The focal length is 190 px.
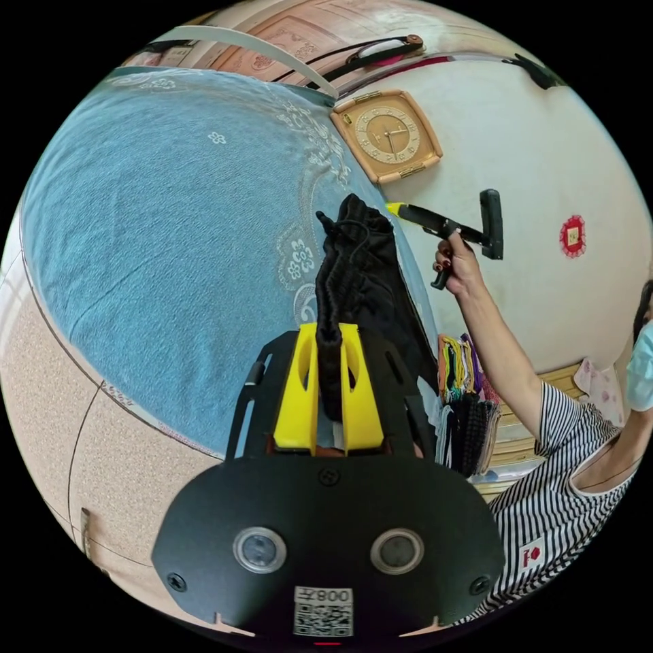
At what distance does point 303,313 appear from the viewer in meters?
0.236

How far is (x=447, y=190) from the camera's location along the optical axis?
777mm

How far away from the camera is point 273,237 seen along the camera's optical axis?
0.216 m

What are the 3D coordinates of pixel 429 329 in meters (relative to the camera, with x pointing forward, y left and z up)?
(1.131, -0.649, 0.009)

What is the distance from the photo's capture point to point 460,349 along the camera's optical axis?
1274mm

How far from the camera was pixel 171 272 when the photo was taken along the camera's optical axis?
0.387 feet

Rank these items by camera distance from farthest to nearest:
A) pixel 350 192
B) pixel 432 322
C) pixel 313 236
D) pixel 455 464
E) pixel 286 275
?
pixel 432 322
pixel 455 464
pixel 350 192
pixel 313 236
pixel 286 275

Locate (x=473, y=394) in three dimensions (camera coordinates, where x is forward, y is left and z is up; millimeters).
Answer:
(1065, -1010, -442)

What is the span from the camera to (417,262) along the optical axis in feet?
3.851

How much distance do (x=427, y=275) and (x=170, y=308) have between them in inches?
56.24

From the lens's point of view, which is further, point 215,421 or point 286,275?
point 286,275

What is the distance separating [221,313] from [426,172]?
1.217 metres

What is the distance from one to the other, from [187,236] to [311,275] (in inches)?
6.58

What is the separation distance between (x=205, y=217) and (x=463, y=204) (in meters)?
1.279

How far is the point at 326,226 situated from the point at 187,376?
0.306m

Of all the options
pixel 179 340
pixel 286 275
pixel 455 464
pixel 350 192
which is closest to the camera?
pixel 179 340

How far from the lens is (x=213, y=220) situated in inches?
5.94

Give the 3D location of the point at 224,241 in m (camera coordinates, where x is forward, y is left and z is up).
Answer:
(0.160, 0.104, 0.088)

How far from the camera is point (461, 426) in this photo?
0.969 m

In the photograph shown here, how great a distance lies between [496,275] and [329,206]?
1377 mm

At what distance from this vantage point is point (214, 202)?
151 millimetres

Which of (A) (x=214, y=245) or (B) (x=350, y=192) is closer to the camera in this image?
(A) (x=214, y=245)

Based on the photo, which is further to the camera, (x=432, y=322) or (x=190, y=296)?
(x=432, y=322)
